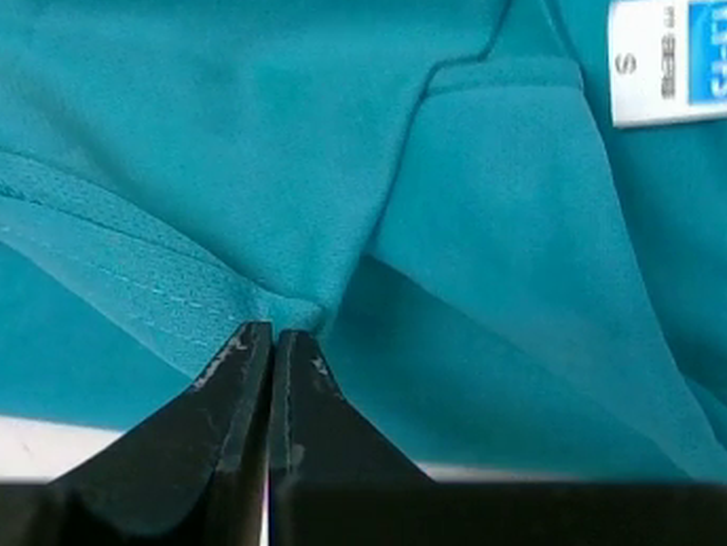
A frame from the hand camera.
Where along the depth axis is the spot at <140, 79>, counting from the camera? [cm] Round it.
~20 cm
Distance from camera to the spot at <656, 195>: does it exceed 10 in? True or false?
false
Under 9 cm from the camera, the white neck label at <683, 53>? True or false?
false
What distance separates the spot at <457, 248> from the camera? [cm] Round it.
~18 cm
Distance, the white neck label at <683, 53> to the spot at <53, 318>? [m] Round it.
~0.17 m
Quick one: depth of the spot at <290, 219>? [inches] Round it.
~7 in
